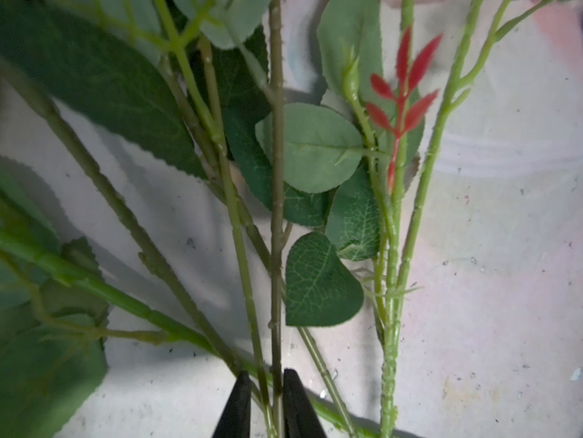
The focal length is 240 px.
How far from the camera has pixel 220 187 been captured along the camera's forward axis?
0.294ft

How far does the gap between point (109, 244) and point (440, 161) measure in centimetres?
15.1

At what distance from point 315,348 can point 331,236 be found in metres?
0.051

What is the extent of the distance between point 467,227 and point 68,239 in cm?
18.3

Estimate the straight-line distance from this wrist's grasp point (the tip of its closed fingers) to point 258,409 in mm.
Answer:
30

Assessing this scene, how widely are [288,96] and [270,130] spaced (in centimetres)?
2.4

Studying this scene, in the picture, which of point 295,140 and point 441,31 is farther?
point 441,31

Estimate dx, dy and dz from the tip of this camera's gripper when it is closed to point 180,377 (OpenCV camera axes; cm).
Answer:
(-3.6, 0.5, 0.3)

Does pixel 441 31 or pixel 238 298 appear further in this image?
pixel 441 31

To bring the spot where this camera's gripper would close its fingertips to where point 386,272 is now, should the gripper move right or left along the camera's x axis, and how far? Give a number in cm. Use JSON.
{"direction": "right", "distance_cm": 5.2}

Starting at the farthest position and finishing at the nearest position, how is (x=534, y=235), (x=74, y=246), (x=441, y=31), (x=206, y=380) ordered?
(x=534, y=235), (x=441, y=31), (x=206, y=380), (x=74, y=246)

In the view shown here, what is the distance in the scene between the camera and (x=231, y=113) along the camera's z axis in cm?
8.3

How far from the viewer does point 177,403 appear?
0.094 m

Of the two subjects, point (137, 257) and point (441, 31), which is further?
point (441, 31)

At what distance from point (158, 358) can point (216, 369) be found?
0.079ft

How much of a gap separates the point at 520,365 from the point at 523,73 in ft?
0.547

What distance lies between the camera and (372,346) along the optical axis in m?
0.128

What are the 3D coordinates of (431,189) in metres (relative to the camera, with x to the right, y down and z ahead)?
(0.069, -0.013, 0.131)

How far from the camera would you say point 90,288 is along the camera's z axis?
0.075m

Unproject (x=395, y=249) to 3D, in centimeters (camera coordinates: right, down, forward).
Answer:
(4.2, 1.2, 10.4)

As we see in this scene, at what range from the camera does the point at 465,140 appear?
135mm

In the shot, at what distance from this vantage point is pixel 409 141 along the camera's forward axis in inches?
4.05

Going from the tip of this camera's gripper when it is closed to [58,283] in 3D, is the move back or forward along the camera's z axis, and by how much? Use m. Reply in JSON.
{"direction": "back", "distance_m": 0.018}

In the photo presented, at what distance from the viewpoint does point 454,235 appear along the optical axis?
0.140m

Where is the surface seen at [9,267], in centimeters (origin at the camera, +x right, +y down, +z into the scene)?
(-8.8, 1.4, 6.7)

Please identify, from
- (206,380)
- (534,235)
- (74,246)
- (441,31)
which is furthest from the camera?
(534,235)

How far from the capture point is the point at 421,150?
0.412ft
